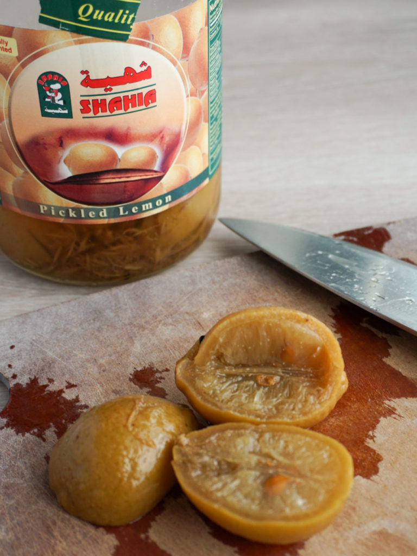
Q: What would the halved preserved lemon at (264,479) measure tip to tip? Report lengths in inches. A rough figure will do. Digits only.
A: 2
Q: Does the halved preserved lemon at (264,479) fit in 2 in of space side to side? (Y/N)
A: Y
